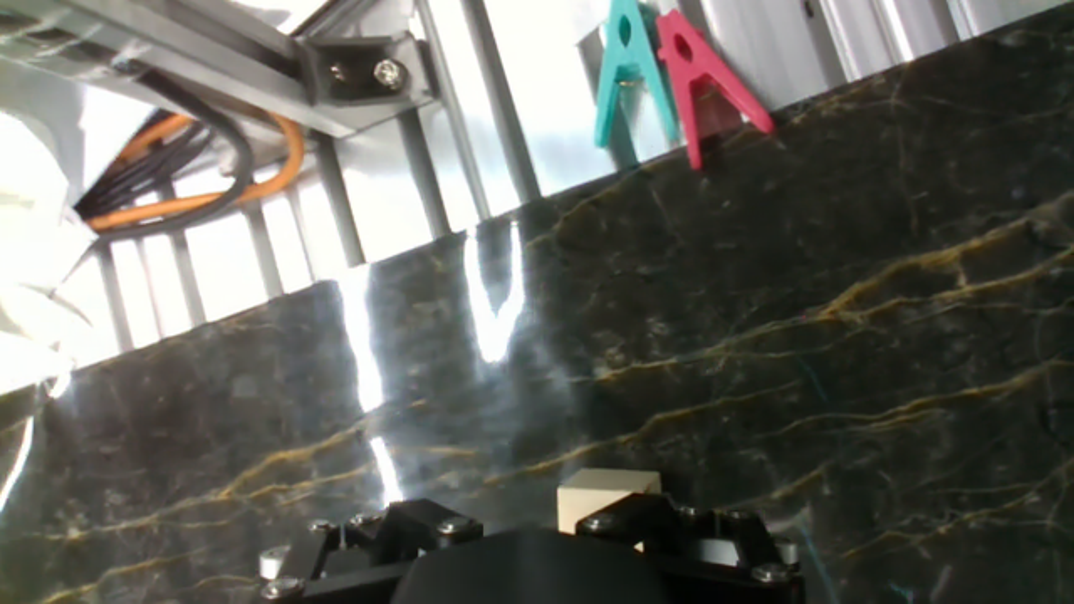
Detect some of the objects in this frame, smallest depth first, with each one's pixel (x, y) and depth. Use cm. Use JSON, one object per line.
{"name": "red clothespin", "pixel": [690, 62], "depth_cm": 26.7}
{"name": "teal clothespin", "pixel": [630, 56], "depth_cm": 27.4}

